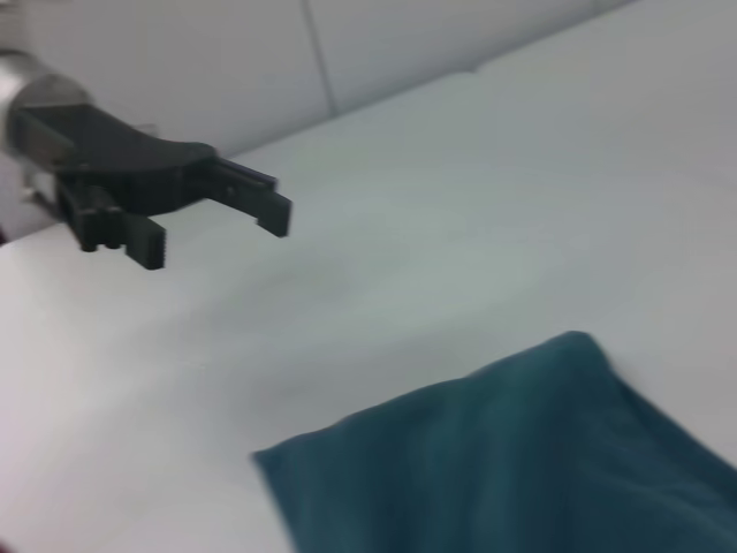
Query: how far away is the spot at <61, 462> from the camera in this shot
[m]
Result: 0.47 m
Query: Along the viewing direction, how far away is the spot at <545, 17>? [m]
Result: 0.91 m
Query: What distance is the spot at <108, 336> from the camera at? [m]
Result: 0.58 m
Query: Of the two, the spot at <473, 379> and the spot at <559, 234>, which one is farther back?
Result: the spot at <559, 234>
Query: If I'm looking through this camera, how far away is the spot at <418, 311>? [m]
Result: 0.51 m
